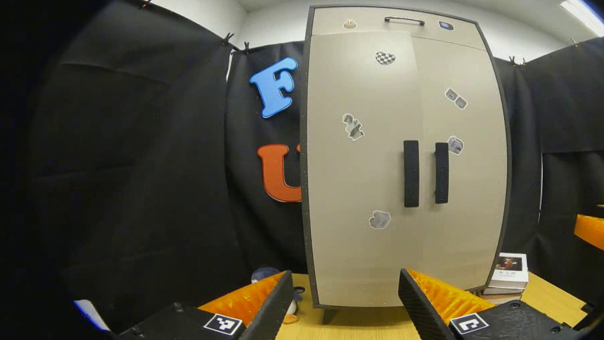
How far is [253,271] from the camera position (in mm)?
1049

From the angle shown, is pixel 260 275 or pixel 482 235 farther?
pixel 260 275

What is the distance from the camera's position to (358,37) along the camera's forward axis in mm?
402

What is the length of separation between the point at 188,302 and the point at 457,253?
3.241ft

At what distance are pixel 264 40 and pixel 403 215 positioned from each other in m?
1.221

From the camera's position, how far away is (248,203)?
1.030 m

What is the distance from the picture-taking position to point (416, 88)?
0.373m

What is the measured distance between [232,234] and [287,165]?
46.3 cm

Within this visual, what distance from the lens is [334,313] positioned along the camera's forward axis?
528 millimetres

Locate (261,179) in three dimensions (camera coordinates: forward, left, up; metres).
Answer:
(1.022, 0.196, -0.049)

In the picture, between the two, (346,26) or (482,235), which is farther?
(346,26)

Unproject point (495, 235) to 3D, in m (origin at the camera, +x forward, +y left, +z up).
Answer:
(0.335, -0.457, -0.179)

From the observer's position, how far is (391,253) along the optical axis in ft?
1.285

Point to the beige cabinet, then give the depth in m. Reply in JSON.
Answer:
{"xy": [388, 156], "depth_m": 0.389}

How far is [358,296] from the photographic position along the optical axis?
412mm

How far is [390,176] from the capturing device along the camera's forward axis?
389 millimetres

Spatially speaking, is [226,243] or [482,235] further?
[226,243]

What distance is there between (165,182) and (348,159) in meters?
0.672
